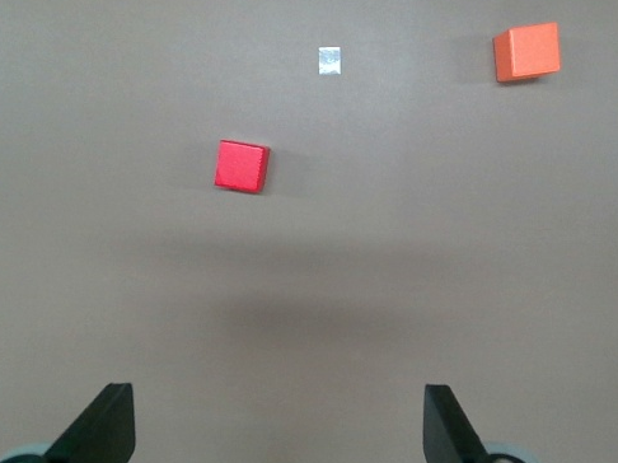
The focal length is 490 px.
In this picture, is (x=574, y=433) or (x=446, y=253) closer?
(x=446, y=253)

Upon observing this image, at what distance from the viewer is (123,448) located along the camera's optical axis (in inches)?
5.73

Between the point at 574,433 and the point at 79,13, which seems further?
the point at 574,433

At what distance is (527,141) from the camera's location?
555 mm

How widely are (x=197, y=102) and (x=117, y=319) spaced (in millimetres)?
281

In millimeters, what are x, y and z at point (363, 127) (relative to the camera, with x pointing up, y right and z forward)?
(118, 62, 556)

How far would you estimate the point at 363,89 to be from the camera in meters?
0.548

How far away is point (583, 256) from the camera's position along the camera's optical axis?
1.896 ft

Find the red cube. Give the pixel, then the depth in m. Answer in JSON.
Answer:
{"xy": [242, 165], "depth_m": 0.523}

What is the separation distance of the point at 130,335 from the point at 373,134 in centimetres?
38.0

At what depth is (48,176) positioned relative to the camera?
0.574 metres

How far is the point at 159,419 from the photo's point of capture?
24.76 inches

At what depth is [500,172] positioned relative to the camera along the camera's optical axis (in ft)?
1.844

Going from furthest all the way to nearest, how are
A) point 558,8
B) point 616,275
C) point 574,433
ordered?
point 574,433 → point 616,275 → point 558,8

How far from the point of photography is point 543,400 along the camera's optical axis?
61.1cm

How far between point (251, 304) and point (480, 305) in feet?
0.899

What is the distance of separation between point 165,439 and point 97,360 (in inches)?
5.22

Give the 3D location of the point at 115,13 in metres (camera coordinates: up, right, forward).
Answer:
(0.244, -0.217, 0.538)
